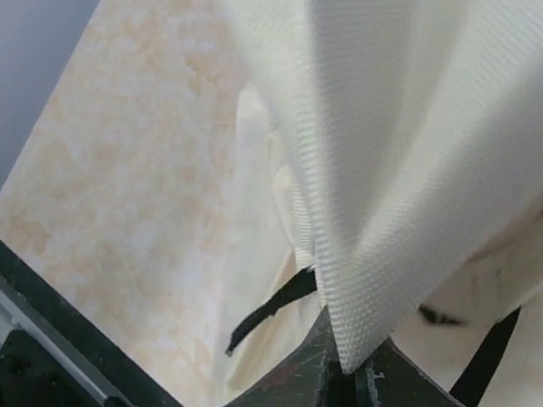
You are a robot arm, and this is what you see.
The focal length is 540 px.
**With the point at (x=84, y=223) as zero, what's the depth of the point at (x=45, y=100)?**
roughly 155 millimetres

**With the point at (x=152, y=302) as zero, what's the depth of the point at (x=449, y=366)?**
roughly -171 millimetres

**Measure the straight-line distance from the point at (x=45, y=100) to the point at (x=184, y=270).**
roughly 374 millimetres

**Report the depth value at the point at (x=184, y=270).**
roughly 492 millimetres

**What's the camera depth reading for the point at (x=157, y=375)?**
roughly 478 millimetres

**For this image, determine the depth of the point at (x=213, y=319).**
roughly 460 millimetres

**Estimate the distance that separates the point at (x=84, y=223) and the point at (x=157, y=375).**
roughly 190 millimetres

